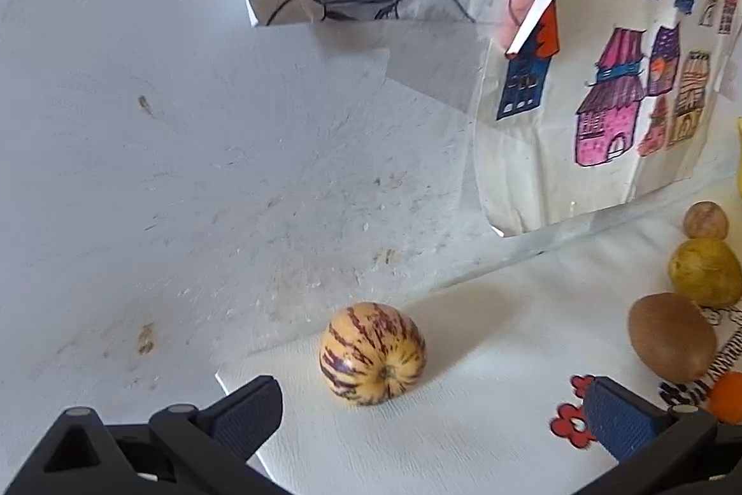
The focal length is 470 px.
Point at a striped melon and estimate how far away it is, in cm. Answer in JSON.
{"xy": [372, 348], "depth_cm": 21.4}
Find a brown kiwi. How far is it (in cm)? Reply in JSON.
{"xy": [674, 340], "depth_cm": 25.3}
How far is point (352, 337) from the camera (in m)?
0.22
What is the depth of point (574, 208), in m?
0.35
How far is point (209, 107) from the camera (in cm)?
17.7
